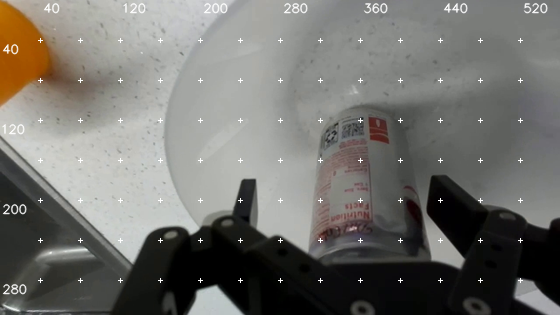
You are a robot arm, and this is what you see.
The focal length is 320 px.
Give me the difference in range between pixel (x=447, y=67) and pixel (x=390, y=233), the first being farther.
About 2.1 inches.
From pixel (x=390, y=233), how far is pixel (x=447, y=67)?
About 4.5 inches.
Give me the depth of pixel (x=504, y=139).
About 8.2 inches.
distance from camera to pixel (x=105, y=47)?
About 8.8 inches.
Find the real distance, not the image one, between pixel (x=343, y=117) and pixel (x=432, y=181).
About 2.9 inches.
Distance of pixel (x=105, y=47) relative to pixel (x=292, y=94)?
About 5.3 inches.
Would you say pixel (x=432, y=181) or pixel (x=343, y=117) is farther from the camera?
Pixel (x=343, y=117).
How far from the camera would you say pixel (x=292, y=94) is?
About 8.5 inches.
